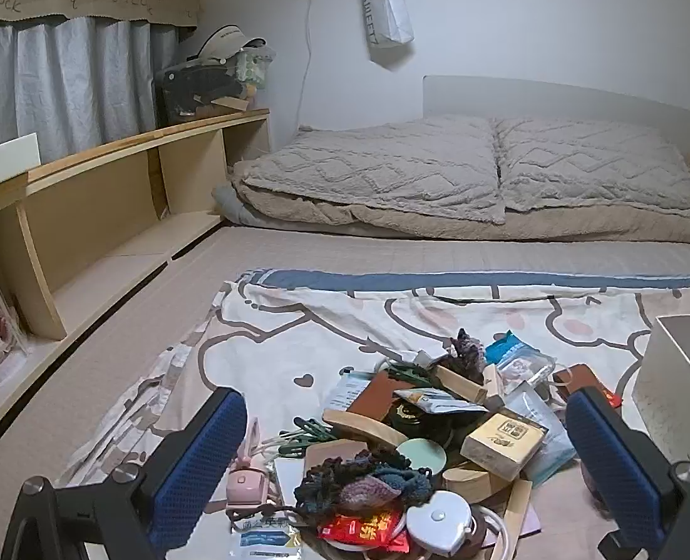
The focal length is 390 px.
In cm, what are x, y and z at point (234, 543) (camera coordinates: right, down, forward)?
(-10.2, 21.8, 25.9)

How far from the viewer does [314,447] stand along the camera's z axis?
0.358 metres

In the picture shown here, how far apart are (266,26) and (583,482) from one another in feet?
4.912

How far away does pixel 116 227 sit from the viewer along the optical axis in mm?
942

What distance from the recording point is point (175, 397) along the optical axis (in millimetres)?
419

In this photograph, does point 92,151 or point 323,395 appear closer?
point 323,395

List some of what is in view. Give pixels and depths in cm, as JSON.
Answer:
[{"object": "wooden shelf", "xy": [94, 178], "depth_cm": 82.9}, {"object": "cartoon-print cloth", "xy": [294, 341], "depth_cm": 55.1}, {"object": "white tape measure", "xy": [439, 524], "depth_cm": 24.1}]

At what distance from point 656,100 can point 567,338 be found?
1164 millimetres

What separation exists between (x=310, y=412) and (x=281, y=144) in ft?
3.723

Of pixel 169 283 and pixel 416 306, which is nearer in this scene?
pixel 416 306

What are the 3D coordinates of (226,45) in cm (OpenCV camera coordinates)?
(-40.1, -72.8, 101.3)

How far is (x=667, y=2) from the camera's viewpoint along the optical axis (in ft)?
2.393

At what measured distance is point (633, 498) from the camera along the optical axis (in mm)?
56

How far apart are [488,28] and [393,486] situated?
1.297 metres

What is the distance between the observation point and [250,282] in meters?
0.722

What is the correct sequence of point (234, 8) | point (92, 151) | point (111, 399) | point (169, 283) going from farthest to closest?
1. point (234, 8)
2. point (169, 283)
3. point (92, 151)
4. point (111, 399)

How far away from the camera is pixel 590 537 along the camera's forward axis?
0.223 meters

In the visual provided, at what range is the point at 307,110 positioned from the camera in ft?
4.151
